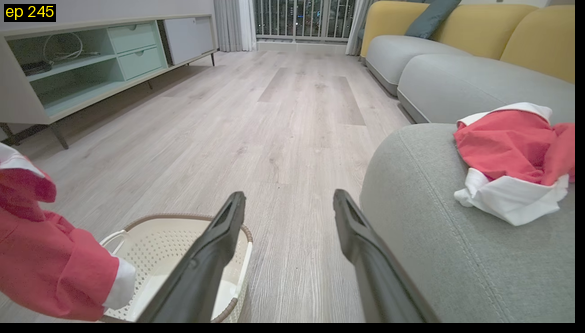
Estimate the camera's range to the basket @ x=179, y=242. About 0.557 meters
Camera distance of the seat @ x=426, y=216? About 0.313 meters
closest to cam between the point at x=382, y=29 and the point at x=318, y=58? The point at x=382, y=29
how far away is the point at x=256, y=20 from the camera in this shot About 3.653 meters
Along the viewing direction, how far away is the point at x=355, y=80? About 2.221 meters
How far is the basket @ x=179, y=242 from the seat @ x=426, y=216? About 0.538 meters
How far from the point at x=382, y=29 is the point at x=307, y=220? About 2.751 meters
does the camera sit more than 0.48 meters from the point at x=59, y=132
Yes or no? Yes
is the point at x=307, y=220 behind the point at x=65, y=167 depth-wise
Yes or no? No
